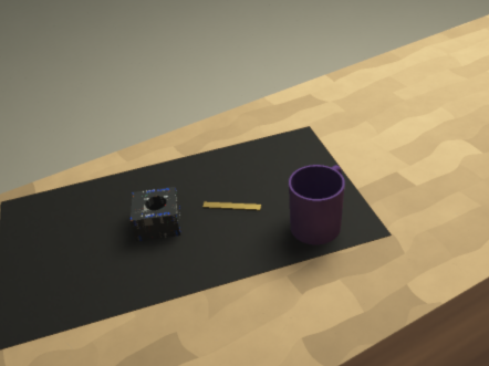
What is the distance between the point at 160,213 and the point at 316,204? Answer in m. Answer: 0.223 metres.
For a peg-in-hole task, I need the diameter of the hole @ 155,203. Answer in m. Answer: 0.032 metres.
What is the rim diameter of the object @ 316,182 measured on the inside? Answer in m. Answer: 0.069 metres.
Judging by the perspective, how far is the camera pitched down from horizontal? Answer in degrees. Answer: 40°.
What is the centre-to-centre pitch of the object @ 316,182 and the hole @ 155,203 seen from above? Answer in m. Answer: 0.232 metres.
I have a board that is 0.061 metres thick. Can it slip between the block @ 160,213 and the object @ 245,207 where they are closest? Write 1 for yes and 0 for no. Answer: 0
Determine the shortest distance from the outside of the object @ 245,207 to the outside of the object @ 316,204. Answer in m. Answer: 0.053 metres.
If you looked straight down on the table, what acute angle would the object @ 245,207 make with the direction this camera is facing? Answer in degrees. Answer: 78°.
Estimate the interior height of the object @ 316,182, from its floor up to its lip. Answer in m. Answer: 0.078 metres.
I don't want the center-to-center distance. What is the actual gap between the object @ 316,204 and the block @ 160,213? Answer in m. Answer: 0.161 metres.
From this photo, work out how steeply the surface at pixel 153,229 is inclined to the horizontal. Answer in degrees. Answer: 90°.
